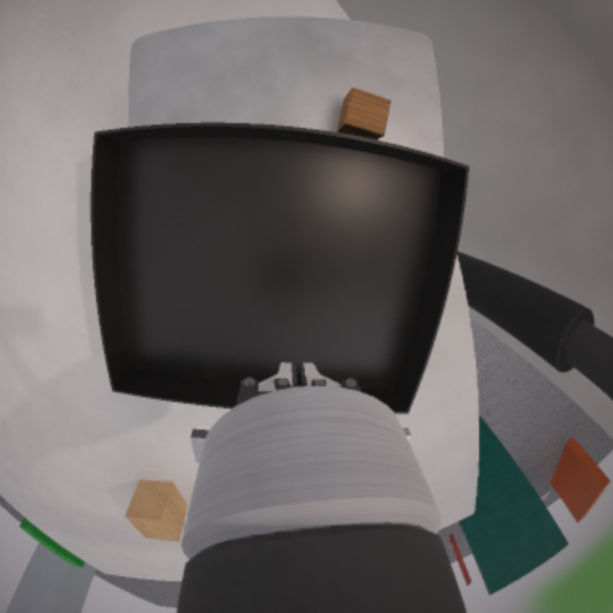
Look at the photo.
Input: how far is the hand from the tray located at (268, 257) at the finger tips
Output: Roughly 9.7 centimetres
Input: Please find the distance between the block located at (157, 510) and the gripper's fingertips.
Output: Roughly 27.4 centimetres
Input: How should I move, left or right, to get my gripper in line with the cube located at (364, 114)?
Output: Right
